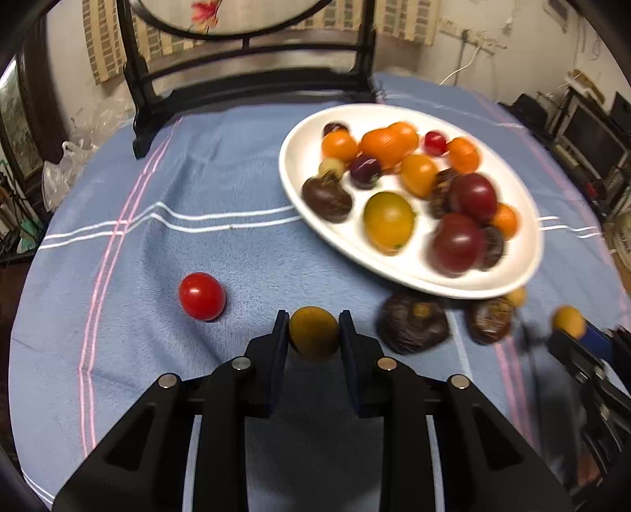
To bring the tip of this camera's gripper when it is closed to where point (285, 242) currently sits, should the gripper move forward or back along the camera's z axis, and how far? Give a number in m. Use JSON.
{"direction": "forward", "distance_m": 0.046}

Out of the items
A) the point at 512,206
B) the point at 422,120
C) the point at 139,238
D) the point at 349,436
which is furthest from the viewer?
the point at 422,120

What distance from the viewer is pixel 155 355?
0.12 m

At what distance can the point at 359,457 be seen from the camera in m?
0.10

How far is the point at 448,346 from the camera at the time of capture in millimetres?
134

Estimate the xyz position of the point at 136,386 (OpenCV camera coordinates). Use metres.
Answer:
(-0.117, 0.085, 0.112)

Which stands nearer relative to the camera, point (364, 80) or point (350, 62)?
point (364, 80)

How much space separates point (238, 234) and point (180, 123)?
256 millimetres

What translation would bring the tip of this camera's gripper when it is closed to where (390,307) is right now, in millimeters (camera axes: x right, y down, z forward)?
(44, -7, 0)

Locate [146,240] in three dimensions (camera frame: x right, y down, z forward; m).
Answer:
(-0.128, -0.013, 0.155)

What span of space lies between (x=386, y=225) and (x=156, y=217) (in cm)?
17.5

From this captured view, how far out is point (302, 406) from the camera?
0.384 feet

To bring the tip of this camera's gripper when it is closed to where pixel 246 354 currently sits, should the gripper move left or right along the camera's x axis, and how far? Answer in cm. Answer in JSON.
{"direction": "left", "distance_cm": 2.6}

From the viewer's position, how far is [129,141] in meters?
0.28

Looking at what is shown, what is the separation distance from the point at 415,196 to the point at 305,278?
0.396ft

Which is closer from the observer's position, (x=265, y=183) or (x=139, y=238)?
(x=139, y=238)

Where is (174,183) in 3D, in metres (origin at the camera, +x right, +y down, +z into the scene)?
(-0.131, -0.071, 0.196)

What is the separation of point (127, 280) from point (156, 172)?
141 mm

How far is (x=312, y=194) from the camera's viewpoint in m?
0.16

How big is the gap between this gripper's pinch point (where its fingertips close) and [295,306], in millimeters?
24

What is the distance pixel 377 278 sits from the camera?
0.16 meters

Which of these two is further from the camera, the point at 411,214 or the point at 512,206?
the point at 512,206

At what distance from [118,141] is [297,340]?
43.5cm

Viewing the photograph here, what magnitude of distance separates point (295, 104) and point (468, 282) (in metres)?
0.34

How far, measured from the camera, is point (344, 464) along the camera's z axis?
0.318ft

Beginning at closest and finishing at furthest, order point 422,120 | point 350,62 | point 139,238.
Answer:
1. point 139,238
2. point 422,120
3. point 350,62

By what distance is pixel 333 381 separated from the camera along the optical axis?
126mm
